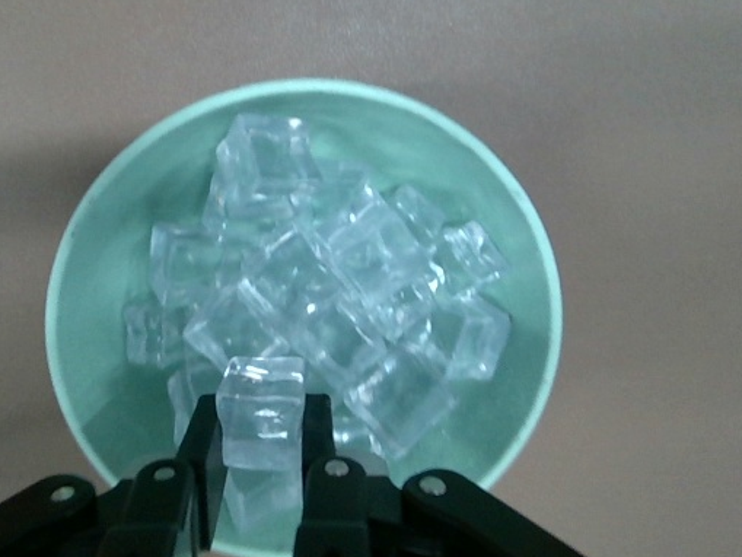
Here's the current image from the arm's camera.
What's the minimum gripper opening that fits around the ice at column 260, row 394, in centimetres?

I'd say 2.2cm.

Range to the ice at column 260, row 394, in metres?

Roughly 0.149m.

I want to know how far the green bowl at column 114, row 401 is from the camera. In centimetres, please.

Around 16.2cm.

